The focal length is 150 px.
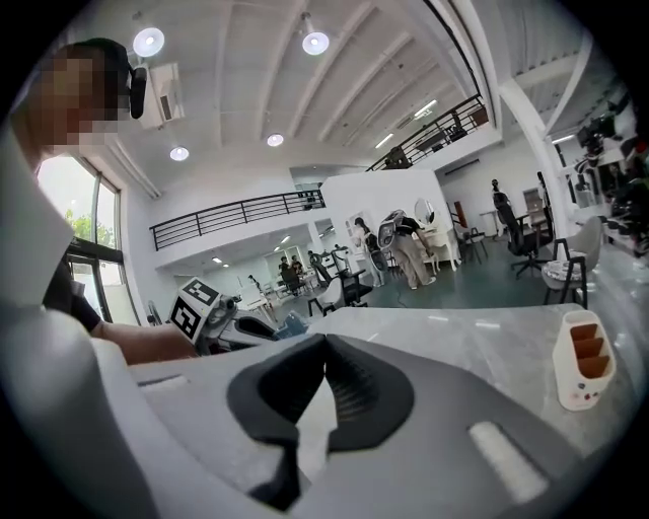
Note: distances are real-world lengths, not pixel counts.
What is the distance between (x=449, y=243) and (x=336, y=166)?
6.65 meters

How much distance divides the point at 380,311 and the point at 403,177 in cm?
366.8

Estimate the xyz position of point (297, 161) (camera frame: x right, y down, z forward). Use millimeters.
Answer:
(-1161, -4304, 6023)

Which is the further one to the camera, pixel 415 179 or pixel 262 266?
pixel 262 266

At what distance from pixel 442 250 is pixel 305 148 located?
696.9 cm

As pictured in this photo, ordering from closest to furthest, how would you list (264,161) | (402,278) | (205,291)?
(205,291)
(402,278)
(264,161)

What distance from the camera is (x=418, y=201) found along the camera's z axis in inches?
121.92

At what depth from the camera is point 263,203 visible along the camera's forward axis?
5237 mm

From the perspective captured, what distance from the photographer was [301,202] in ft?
19.59

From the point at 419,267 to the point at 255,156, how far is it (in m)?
6.80

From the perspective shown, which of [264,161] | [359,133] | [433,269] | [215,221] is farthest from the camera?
[359,133]

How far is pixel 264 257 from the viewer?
7.83 metres

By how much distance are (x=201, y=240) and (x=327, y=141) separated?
717.7cm

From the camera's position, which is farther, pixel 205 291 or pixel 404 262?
pixel 404 262

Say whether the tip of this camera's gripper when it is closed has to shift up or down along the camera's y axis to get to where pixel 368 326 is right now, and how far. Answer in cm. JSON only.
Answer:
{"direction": "down", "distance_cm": 27.3}

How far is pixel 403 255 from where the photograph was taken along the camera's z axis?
257.1cm

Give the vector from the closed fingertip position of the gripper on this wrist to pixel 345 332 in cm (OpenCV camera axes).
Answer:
(11.1, 30.9, 59.0)

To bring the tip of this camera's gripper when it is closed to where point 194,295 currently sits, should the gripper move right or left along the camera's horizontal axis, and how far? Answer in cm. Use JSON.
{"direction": "left", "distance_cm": 20.0}

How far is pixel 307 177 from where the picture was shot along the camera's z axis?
6.62m

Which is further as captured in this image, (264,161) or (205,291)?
(264,161)

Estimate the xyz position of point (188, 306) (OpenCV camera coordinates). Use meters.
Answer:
(-0.200, 0.071, 0.176)

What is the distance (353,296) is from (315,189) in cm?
606.3

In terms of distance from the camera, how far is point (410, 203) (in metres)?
3.26

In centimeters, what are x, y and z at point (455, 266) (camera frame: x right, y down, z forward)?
(277.2, 15.1, 261.9)

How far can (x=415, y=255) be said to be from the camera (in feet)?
8.10

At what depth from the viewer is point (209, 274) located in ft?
21.34

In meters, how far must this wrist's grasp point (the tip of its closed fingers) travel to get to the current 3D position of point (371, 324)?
0.68
